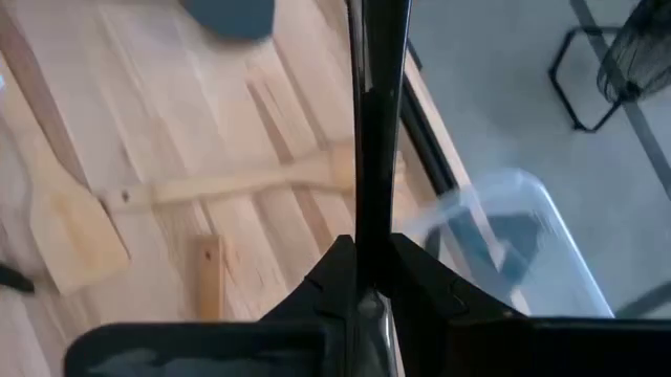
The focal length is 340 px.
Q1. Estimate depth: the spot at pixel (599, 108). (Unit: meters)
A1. 1.389 meters

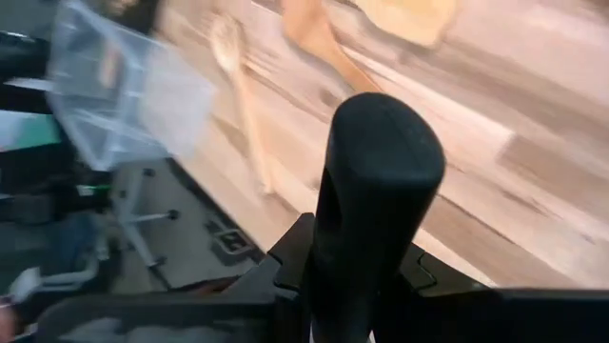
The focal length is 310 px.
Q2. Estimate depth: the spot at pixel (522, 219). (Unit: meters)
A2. 0.290 meters

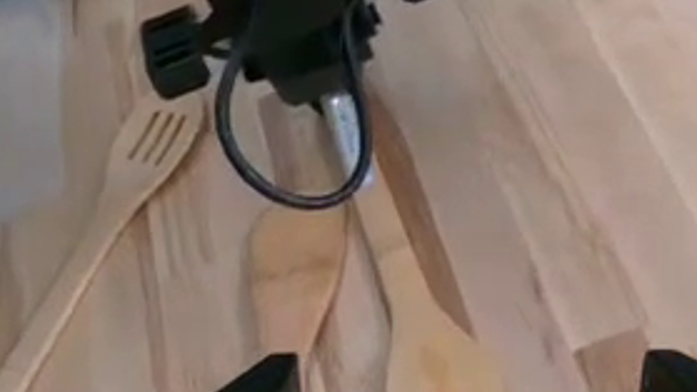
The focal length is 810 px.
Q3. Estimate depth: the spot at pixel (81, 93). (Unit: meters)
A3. 0.633 meters

